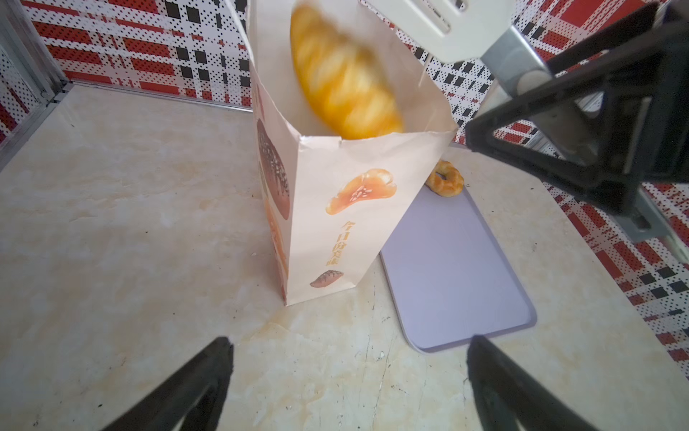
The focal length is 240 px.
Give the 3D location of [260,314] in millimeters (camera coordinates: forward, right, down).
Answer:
(312, -116, 123)

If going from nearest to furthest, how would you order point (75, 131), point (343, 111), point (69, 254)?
point (343, 111) → point (69, 254) → point (75, 131)

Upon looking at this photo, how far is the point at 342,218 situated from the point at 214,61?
488 millimetres

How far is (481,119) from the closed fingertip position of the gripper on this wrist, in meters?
0.132

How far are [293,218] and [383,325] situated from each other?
0.248m

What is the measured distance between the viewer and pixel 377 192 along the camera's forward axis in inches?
7.40

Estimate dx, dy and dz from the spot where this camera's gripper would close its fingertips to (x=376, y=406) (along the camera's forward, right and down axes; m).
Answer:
(0.198, 0.033, 0.168)

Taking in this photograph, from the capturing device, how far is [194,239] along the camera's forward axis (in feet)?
1.119

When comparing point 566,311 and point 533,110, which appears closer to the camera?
point 533,110

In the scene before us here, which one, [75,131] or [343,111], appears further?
[75,131]

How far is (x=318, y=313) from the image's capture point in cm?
33.3

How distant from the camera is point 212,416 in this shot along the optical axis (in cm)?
8.5

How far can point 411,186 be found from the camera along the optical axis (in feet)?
0.652

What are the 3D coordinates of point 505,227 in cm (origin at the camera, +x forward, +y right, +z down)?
(55.1, 35.2, 3.2)

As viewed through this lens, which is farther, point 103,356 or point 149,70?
point 149,70

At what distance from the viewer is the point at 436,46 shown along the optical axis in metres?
0.121

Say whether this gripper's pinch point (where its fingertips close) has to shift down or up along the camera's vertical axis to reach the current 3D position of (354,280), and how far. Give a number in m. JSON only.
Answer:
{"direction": "down", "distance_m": 0.039}

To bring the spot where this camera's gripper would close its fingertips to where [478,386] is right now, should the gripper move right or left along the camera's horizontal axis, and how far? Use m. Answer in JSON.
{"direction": "right", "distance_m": 0.046}

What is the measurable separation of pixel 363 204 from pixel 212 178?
0.323 metres

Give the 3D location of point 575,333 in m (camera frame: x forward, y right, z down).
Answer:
(0.439, 0.409, 0.205)

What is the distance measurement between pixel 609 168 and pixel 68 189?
54.8cm

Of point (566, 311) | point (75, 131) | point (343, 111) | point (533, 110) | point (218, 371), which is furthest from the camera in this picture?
point (566, 311)

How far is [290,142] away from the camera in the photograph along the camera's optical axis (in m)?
0.129

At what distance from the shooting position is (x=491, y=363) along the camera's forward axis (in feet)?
0.255

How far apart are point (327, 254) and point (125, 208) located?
307 millimetres

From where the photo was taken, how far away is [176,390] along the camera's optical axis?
2.71 inches

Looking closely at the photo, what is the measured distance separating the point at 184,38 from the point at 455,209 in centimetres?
61.8
